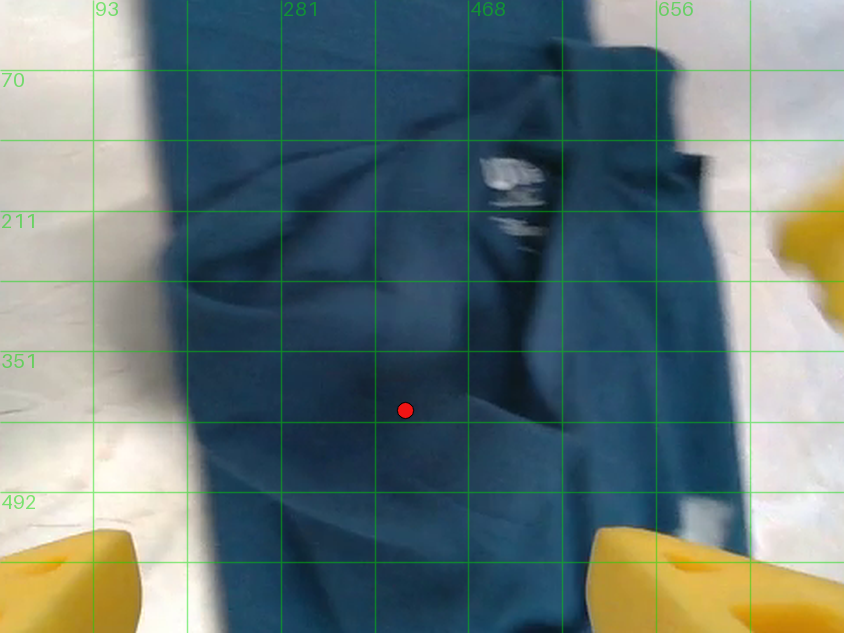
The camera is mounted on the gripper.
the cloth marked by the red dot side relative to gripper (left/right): right
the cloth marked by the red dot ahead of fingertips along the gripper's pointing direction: 9.5 cm
